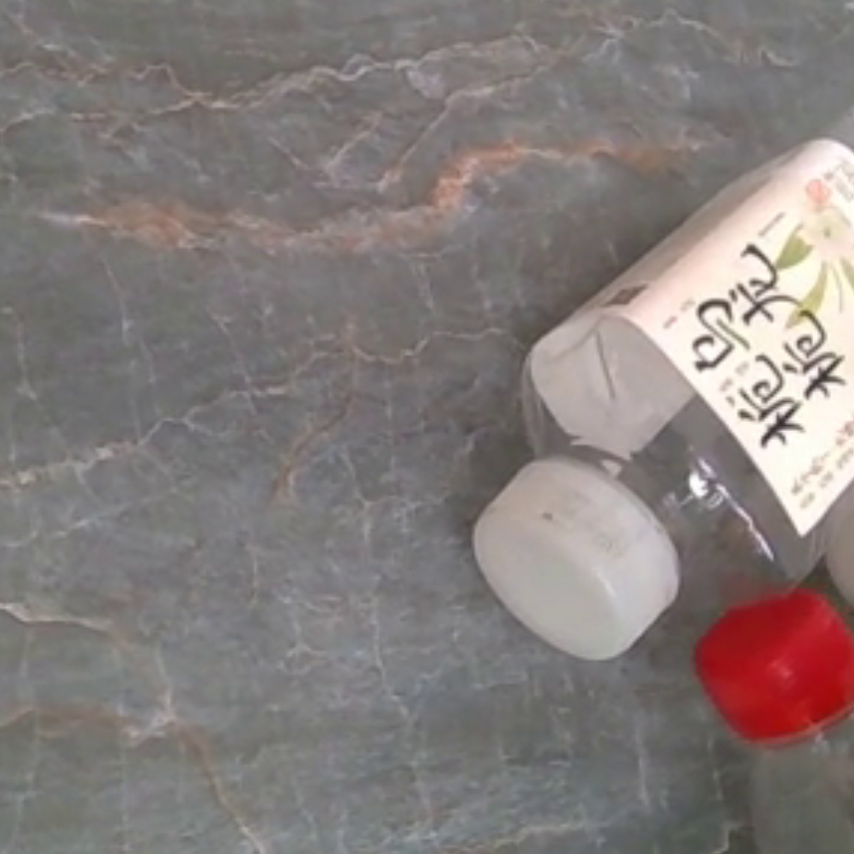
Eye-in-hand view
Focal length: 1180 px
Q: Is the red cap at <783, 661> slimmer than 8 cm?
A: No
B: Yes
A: B: Yes
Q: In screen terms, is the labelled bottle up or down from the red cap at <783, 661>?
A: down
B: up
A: B: up
